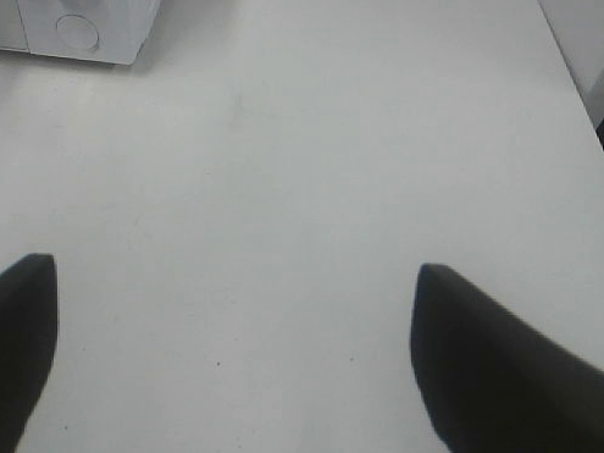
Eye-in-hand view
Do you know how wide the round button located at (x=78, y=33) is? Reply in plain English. Edge to edge, the round button located at (x=78, y=33) spans 34 mm.
